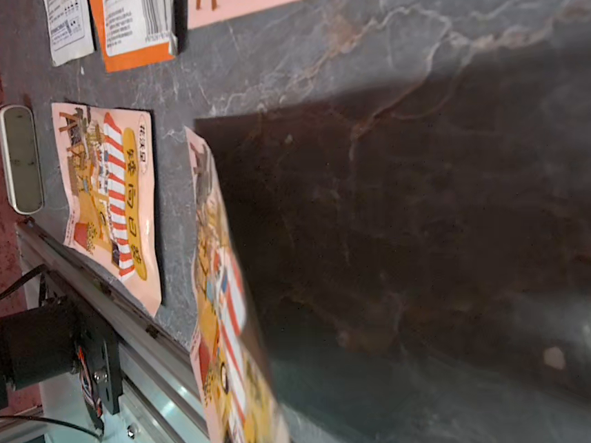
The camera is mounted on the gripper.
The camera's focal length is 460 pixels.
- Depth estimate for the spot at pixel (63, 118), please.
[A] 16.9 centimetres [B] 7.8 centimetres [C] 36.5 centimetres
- C
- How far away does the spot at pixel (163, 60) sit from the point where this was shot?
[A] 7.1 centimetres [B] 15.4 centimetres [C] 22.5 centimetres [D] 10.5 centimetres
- C
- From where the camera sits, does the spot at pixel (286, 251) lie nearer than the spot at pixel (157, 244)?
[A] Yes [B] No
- A
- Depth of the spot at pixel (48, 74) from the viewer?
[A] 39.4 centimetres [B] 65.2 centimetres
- A
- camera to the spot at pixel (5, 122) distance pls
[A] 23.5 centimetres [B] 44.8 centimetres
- B
